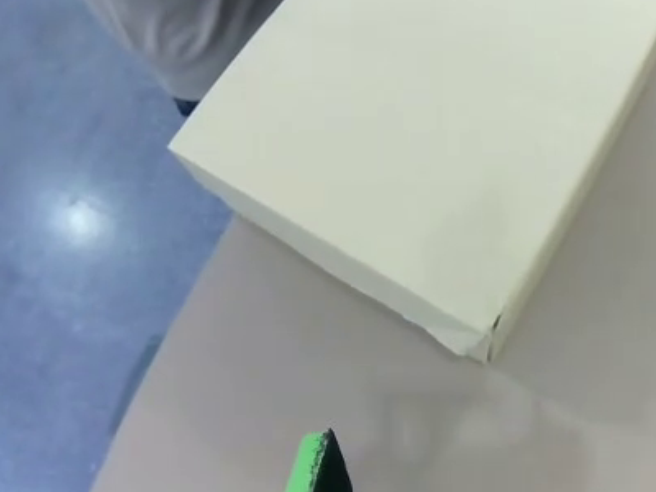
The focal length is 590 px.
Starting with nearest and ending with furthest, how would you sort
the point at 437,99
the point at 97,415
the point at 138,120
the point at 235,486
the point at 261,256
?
the point at 437,99, the point at 235,486, the point at 261,256, the point at 97,415, the point at 138,120

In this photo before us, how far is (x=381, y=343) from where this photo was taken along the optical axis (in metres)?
0.41

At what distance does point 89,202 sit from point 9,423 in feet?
2.25

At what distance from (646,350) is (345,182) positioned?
0.24m

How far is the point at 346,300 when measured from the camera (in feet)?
1.40

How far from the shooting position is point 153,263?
60.31 inches

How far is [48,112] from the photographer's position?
1818 millimetres

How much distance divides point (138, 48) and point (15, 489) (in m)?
1.40

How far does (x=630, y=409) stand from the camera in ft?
1.16

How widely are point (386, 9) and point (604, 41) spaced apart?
0.441 ft

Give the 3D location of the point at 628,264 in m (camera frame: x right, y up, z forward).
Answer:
(0.212, -0.012, 0.384)

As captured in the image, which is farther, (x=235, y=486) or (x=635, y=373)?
(x=235, y=486)

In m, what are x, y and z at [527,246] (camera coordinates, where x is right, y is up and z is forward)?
(0.099, 0.000, 0.287)

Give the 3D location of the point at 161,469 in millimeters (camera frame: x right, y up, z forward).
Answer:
(-129, -166, 418)

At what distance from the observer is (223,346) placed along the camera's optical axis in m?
0.44

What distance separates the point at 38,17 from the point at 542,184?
7.493 ft

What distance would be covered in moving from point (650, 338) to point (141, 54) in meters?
0.58

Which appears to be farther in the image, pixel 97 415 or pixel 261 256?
pixel 97 415

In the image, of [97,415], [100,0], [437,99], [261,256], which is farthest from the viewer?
[97,415]

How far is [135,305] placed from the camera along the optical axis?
150.8 centimetres

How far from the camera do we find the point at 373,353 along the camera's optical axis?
0.41m

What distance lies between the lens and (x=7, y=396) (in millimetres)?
1543
